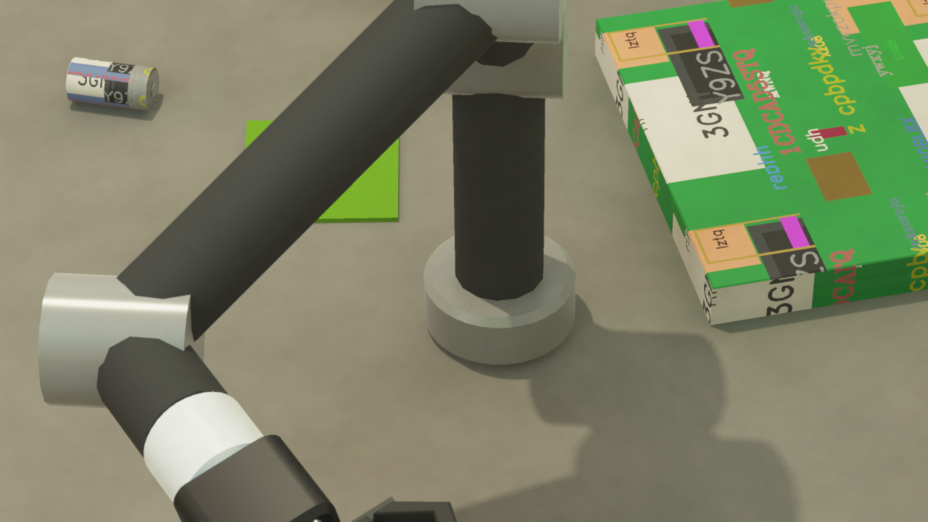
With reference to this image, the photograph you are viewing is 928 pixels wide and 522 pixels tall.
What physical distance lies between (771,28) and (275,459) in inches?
23.06

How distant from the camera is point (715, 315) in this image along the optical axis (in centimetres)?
162.3

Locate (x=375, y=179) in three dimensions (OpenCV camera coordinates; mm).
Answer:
(-51, -47, 1718)

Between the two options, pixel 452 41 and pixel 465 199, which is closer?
pixel 452 41

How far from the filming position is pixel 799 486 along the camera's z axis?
1.537 meters

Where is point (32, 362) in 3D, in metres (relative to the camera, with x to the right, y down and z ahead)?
(-0.234, 0.055, 1.612)

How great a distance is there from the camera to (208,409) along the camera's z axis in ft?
4.400

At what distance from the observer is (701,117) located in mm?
1718

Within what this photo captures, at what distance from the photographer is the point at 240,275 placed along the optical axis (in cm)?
139.6

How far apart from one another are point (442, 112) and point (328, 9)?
0.411 ft

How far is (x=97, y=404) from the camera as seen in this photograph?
1399 millimetres

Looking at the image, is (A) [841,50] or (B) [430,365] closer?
(B) [430,365]

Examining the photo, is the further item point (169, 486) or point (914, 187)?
point (914, 187)

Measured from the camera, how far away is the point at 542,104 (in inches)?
59.95

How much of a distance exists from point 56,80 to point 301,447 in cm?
35.1

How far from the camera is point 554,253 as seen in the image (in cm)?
162.1

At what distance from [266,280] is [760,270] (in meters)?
0.275

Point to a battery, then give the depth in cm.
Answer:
[112, 84], 175.8 cm
